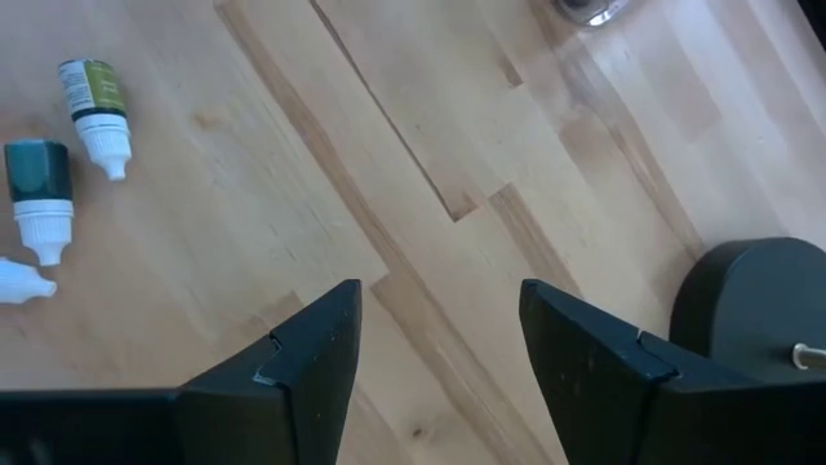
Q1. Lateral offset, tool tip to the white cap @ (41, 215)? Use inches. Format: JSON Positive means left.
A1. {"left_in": 5.9}

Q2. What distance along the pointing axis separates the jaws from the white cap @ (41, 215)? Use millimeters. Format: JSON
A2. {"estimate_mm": 54}

